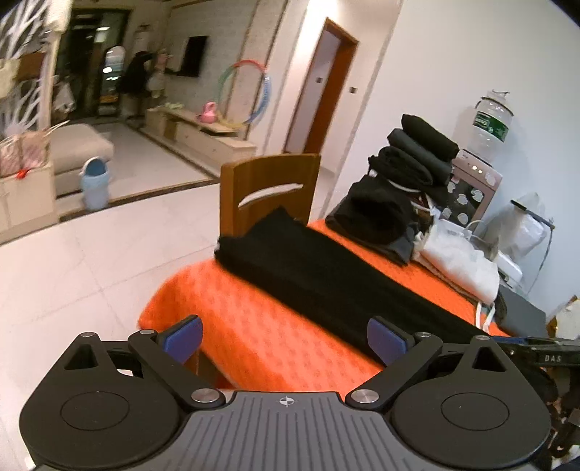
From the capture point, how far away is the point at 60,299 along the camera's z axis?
1010mm

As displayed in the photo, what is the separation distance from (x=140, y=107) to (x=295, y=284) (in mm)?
4887

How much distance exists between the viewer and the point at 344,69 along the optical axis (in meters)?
3.111

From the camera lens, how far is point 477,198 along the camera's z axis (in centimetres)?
94.9

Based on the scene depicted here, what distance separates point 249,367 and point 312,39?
10.359 feet

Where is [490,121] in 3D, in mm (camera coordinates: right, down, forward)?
(878, -563, 826)

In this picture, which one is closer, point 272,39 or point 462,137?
point 462,137

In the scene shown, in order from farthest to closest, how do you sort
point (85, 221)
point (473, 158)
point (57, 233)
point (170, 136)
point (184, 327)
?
point (170, 136) → point (85, 221) → point (57, 233) → point (473, 158) → point (184, 327)

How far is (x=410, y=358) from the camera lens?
0.076 meters

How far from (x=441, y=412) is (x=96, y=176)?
2.186 m

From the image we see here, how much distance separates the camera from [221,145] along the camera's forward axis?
2737 millimetres

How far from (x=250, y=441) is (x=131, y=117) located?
206.50 inches

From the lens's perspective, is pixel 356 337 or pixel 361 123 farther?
pixel 361 123

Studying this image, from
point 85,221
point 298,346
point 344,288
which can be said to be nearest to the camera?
point 298,346

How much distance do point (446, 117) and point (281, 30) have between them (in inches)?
87.63

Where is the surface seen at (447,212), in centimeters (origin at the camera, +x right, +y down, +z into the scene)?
(71.5, -17.5, 105.7)

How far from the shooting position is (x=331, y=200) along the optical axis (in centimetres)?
164.2

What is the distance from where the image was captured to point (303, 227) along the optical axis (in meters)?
0.588

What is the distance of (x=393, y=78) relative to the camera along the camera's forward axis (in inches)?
46.52

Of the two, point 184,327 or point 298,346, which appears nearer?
point 184,327

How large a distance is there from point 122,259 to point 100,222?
1.524ft

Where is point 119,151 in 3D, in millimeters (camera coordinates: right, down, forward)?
(-2018, -1200, 2645)

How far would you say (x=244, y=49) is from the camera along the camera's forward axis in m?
2.569
